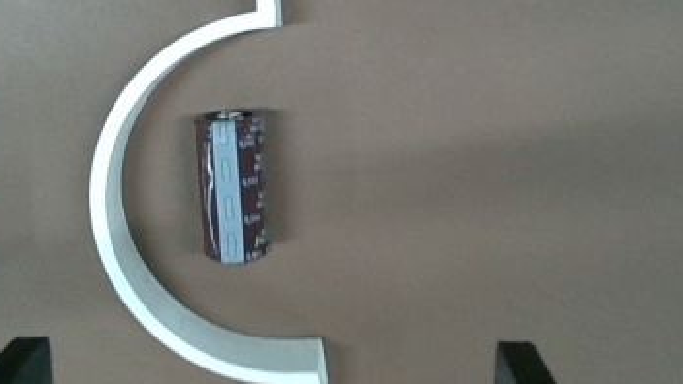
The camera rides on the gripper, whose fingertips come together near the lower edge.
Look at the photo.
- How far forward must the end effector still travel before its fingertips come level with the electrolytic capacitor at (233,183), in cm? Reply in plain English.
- The fingertips would come level with the electrolytic capacitor at (233,183) after a forward move of 14.9 cm.
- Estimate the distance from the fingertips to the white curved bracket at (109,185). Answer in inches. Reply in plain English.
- Right now, the white curved bracket at (109,185) is 7.1 in from the gripper tips.
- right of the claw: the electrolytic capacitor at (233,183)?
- No.
